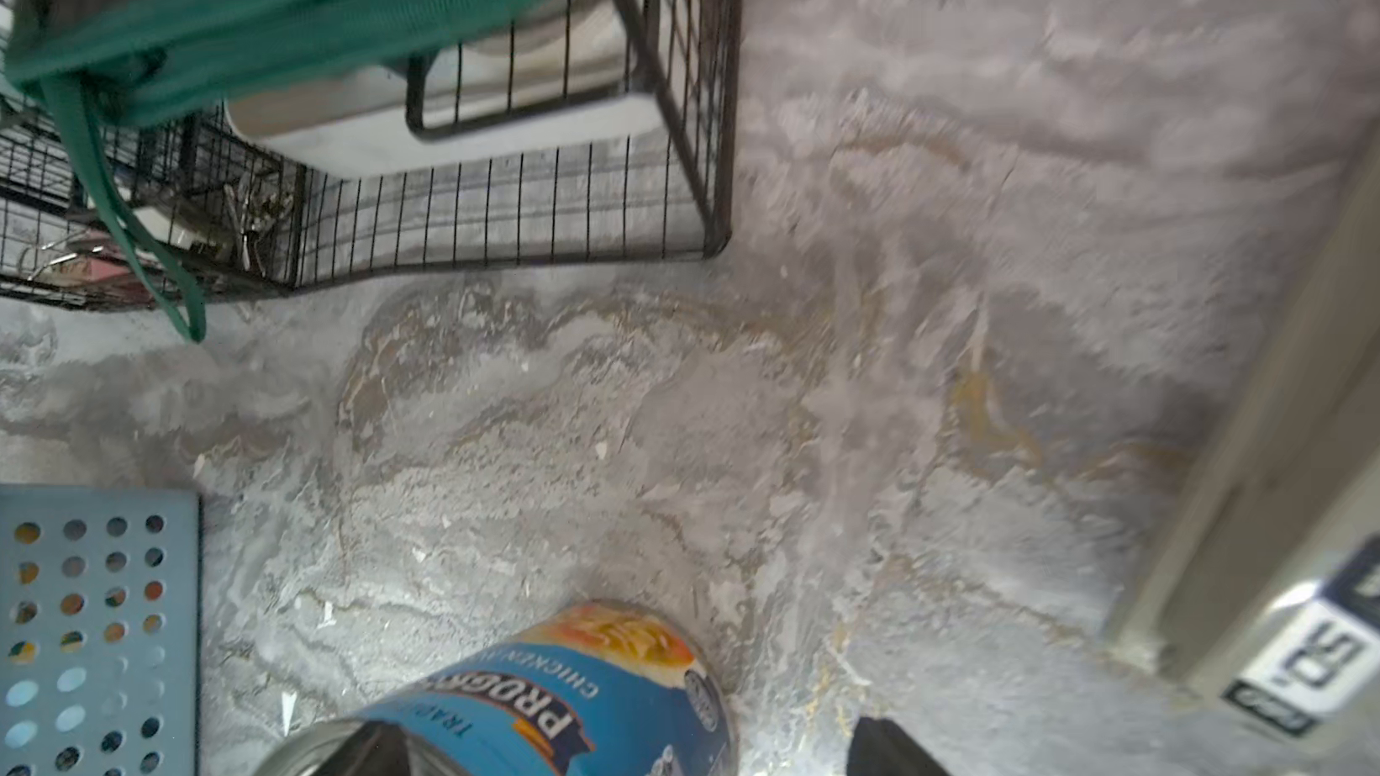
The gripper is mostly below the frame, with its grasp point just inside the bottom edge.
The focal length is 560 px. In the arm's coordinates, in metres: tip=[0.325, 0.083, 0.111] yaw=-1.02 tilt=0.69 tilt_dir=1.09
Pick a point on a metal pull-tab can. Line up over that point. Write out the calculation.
Metal pull-tab can: at (573, 744)
Spot straight below the gripper: (753, 627)
Error right in the picture ≈ -0.020 m
Error up in the picture ≈ -0.008 m
Picture right, in the arm's axes = (cos(yaw), sin(yaw)) = (cos(-1.02), sin(-1.02)) = (0.523, -0.852)
Picture up, in the arm's axes = (-sin(yaw), cos(yaw)) = (0.852, 0.523)
Move = error right × picture right + error up × picture up = -0.020 × (0.523, -0.852) + (-0.008) × (0.852, 0.523) = (-0.017, 0.013) m
Goal = tip + move = (0.325, 0.083) + (-0.017, 0.013) = (0.308, 0.096) m
Length of the move = √((-0.017)² + 0.013²) = 0.021 m
Lined up before moving (within 0.02 m)? 0.021 ≥ 0.02, so no
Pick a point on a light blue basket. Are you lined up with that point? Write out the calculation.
Light blue basket: at (69, 723)
Spot straight below the gripper: (753, 627)
Error right in the picture ≈ -0.281 m
Error up in the picture ≈ -0.053 m
Picture right, in the arm's axes = (cos(yaw), sin(yaw)) = (cos(-1.02), sin(-1.02)) = (0.523, -0.852)
Picture up, in the arm's axes = (-sin(yaw), cos(yaw)) = (0.852, 0.523)
Move = error right × picture right + error up × picture up = -0.281 × (0.523, -0.852) + (-0.053) × (0.852, 0.523) = (-0.192, 0.212) m
Goal = tip + move = (0.325, 0.083) + (-0.192, 0.212) = (0.133, 0.295) m
Length of the move = √((-0.192)² + 0.212²) = 0.286 m
Lined up (within 0.02 m)? 0.286 ≥ 0.02, so no
